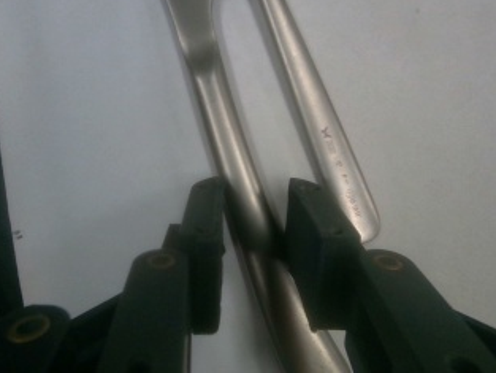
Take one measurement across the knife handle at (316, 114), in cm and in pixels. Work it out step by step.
Real span ≈ 1.0 cm
Edges: (304, 120), (333, 108)
Apparent span = √((333 − 304)² + (120 − 108)²) = 31 px
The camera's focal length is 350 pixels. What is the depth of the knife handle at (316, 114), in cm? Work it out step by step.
Depth = focal length × real span ÷ apparent span = 350 × 1.0 ÷ 31 = 11.3 cm
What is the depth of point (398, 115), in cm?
11.4
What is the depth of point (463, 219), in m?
0.113
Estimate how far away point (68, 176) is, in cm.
11.2
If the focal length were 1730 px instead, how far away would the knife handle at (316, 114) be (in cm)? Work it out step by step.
Depth = focal length × real span ÷ apparent span = 1730 × 1.0 ÷ 31 = 55.8 cm
